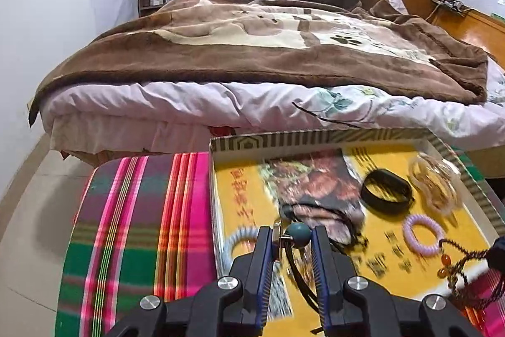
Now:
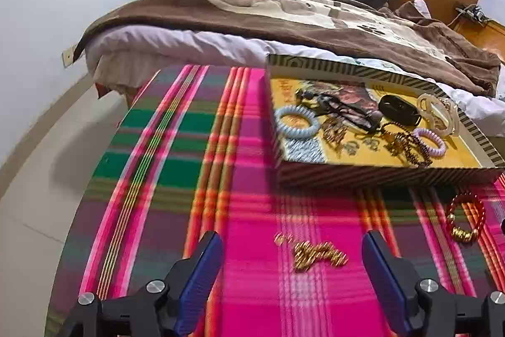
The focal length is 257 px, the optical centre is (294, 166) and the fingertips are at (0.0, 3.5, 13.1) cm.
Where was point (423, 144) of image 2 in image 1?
[417, 244]
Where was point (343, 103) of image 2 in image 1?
[314, 202]
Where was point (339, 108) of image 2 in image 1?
[309, 214]
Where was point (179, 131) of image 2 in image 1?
[120, 282]
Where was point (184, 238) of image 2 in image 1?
out of view
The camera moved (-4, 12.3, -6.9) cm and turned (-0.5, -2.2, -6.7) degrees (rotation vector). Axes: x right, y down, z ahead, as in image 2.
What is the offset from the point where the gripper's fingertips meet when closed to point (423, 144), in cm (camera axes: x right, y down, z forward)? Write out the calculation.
Match in image 1: (417, 244)
Lens distortion: too large to triangulate
Estimated depth ≈ 30.0 cm
Right of the camera ≈ 16.6 cm
Down from the camera ≈ -2.8 cm
From the fingertips = (right, down, depth) − fingertips = (16.6, -2.8, 30.0) − (0.0, 3.5, 13.1) = (16.6, -6.3, 16.9) cm
Would closing now pinch that exact spot? no
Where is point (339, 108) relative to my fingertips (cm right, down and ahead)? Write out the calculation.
Match in image 1: (309, 214)
Lens distortion: small
With the camera's turn undone = (309, 214) rotated by (0.5, 2.2, 6.7) degrees = (313, 214)
Disparity in y = 214 − 108 = 106 px
Pixels from centre = 214 − 166 = 48 px
Depth = (focal length × move down − pixels from centre × move ahead) / disparity = (257 × 12.3 − 48 × (-6.9)) / 106 = (3161.1 − (-331.2)) / 106 = 3492.3 / 106 = 32.9 cm
Right of the camera ≈ 6.0 cm
Down from the camera ≈ -7.6 cm
From the fingertips = (right, down, depth) − fingertips = (6.0, -7.6, 32.9) − (0.0, 3.5, 13.1) = (6.0, -11.1, 19.8) cm
Would closing now pinch that exact spot? no
